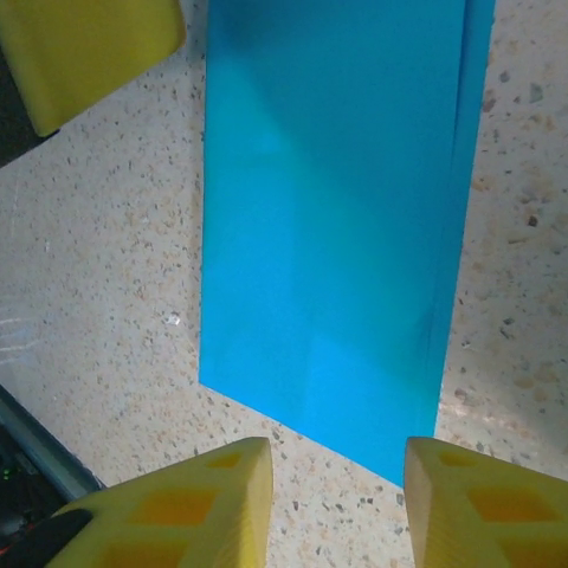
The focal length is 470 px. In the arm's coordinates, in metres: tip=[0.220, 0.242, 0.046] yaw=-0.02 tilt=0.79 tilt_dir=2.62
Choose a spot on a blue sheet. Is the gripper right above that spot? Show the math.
Blue sheet: pixel (343, 103)
Where the gripper would land: (428, 411)
Error right in the image: about -0.026 m
Error up in the image: about 0.081 m
Image right, in the arm's axes = (cos(yaw), sin(yaw)) = (cos(-0.02), sin(-0.02)) = (1.000, -0.020)
Image up, in the arm's axes = (-sin(yaw), cos(yaw)) = (0.020, 1.000)
Move = error right * image right + error up * image up = -0.026 * (1.000, -0.020) + 0.081 * (0.020, 1.000) = (-0.024, 0.082) m
New position = tip + move = (0.220, 0.242) + (-0.024, 0.082) = (0.196, 0.324) m
Distance to move = sqrt((-0.024)^2 + 0.082^2) = 0.085 m
Lined up (within 0.02 m)? 0.085 >= 0.02, so no
